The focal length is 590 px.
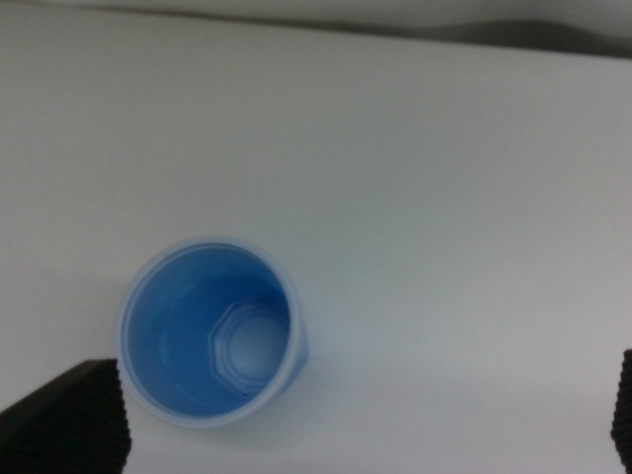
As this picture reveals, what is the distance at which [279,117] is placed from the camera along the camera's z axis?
0.34 m

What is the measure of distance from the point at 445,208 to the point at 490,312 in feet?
0.19

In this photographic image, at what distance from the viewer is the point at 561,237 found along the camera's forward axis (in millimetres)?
297

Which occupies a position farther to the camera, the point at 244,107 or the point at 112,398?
the point at 244,107

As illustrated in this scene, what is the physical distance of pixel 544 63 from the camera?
0.33 meters

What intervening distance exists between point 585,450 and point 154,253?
237 millimetres

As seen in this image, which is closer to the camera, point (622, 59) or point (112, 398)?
point (112, 398)

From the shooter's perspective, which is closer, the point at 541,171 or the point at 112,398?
the point at 112,398

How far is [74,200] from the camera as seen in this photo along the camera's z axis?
348mm

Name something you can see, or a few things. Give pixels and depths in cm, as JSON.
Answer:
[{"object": "cup", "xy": [208, 335], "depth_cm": 30.3}]

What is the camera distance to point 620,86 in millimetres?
314

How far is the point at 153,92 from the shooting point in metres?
0.36

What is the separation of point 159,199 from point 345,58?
0.13 meters

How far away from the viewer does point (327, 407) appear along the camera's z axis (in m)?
0.29

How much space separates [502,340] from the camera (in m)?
0.29

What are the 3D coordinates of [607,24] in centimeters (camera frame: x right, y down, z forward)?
(16.7, -12.2, 33.5)

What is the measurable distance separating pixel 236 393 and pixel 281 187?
11.1 cm

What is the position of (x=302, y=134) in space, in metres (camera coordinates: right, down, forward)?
(-0.008, -0.058, 0.337)
